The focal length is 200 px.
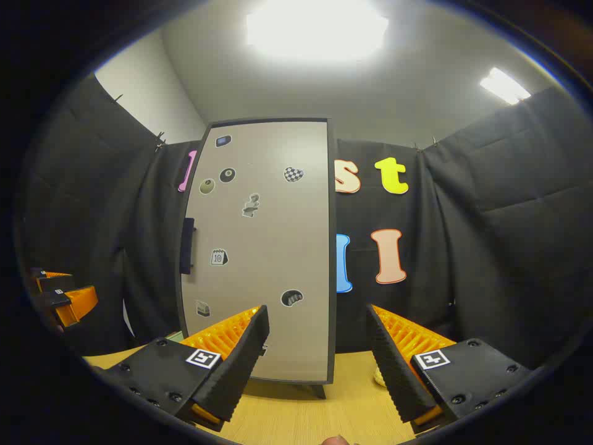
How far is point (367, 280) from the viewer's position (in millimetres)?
928

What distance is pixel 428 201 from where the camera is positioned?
893 millimetres

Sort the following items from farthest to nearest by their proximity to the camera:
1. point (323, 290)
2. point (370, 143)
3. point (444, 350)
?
1. point (370, 143)
2. point (323, 290)
3. point (444, 350)

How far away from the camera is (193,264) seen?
16.71 inches

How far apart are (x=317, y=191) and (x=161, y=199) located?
1.040 meters

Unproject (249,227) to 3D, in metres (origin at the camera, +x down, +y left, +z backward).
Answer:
(0.011, 0.107, -0.438)

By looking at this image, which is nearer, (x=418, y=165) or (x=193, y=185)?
(x=193, y=185)

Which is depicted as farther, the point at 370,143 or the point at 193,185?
the point at 370,143

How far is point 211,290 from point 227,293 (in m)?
0.043

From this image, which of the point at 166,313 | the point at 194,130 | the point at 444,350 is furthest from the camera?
the point at 194,130

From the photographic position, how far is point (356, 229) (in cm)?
98.6

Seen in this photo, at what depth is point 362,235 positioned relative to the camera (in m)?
0.975

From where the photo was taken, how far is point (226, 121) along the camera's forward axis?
0.531 m

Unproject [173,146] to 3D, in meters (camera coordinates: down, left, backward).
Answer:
(-0.619, 0.912, -1.139)

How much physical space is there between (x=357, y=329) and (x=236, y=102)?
2826 mm

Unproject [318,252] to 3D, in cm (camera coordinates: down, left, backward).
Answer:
(7.2, -4.6, -41.0)

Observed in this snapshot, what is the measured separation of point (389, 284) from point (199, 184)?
98.2cm

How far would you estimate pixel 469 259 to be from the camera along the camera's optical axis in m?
0.600

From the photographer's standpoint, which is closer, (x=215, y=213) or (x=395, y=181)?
(x=215, y=213)

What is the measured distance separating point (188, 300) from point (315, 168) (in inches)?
19.07

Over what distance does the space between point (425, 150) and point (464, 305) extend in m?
1.048

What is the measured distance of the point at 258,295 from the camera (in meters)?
0.400

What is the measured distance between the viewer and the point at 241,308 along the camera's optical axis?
1.295 feet
